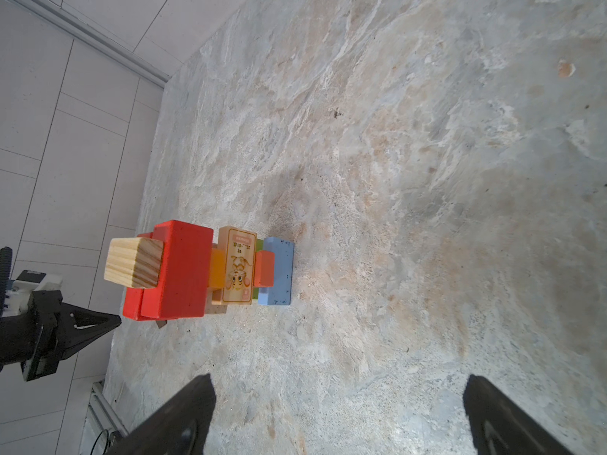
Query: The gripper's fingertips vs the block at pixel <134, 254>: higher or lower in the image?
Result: Lower
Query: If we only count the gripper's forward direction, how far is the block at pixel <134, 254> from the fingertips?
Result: About 7.8 centimeters
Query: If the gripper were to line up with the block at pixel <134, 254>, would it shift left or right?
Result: Left
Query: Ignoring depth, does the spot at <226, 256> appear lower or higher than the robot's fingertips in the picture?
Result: Higher
